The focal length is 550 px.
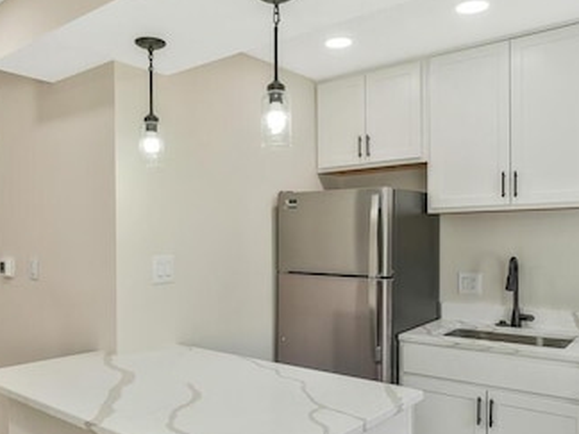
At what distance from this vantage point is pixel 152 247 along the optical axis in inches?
96.2

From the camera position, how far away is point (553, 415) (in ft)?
7.95

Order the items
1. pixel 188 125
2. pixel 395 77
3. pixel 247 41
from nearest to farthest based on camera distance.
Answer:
pixel 247 41 → pixel 188 125 → pixel 395 77

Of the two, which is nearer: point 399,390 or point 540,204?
point 399,390

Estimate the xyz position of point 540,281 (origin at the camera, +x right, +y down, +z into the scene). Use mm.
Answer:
(1341, 352, 3014)

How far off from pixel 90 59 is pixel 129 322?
114 cm

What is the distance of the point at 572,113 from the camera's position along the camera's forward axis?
8.64ft

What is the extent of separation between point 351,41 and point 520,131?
3.09ft

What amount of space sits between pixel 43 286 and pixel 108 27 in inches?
53.3

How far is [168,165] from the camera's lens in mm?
2541

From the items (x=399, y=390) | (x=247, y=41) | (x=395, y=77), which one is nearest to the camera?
(x=399, y=390)

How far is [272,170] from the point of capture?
10.2 feet

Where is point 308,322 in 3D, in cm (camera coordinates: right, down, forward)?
(10, 58, 297)

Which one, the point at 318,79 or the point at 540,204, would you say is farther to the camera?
the point at 318,79

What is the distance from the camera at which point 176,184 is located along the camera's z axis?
2.57 m

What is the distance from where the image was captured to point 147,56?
7.51 ft

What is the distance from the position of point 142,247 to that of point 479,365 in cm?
167

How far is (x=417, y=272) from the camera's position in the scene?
3.04m

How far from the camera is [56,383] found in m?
1.87

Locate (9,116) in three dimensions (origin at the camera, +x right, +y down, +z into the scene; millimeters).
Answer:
(-1518, -538, 2915)

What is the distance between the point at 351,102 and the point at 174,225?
54.0 inches

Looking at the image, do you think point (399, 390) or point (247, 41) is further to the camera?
point (247, 41)

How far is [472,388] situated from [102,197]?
1.94 m
